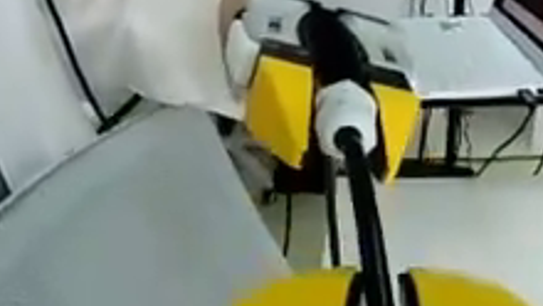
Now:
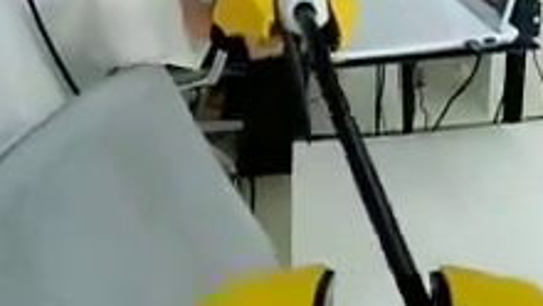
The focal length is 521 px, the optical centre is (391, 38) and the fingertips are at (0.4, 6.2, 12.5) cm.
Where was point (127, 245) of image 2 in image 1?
[151, 292]
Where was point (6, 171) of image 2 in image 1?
[27, 211]
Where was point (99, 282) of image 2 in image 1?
out of view
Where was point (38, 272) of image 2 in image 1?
out of view
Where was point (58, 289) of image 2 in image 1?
out of view
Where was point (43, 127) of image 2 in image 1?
[69, 165]
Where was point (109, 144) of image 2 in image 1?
[139, 190]
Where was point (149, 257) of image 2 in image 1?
out of view
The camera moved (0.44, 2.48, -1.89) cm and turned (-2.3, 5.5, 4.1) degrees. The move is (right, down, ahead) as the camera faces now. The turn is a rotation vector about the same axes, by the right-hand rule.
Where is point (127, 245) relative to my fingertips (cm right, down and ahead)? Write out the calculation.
In image 1: (151, 292)
Lens distortion: too large to triangulate
Depth ≈ 28.1 cm
Right of the camera ≈ -16.8 cm
Down from the camera ≈ 13.2 cm
From the fingertips = (right, down, depth) - fingertips = (-16.8, 13.2, 28.1) - (0.4, 6.2, 12.5) = (-17.2, 7.0, 15.6) cm
Would the fingertips close on that exact spot? no
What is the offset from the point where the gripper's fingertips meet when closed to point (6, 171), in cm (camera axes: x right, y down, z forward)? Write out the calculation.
In image 1: (27, 211)
Lens distortion: too large to triangulate
Depth ≈ 21.5 cm
Right of the camera ≈ -20.5 cm
Down from the camera ≈ 7.1 cm
From the fingertips = (right, down, depth) - fingertips = (-20.5, 7.1, 21.5) - (0.4, 6.2, 12.5) = (-20.9, 0.9, 9.0) cm
Would the fingertips close on that exact spot? no
